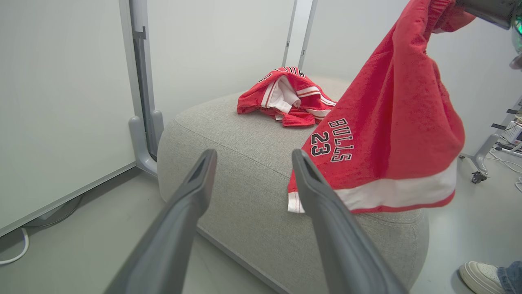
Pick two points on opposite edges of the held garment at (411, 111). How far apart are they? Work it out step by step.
Real span ≈ 12.8 cm
Edge pixels: (358, 72), (462, 149)
Span in pixels = √((462 - 358)² + (149 - 72)²) = 129 px
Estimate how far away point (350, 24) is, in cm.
113.3
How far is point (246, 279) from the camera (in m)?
0.47
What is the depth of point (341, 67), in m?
1.25
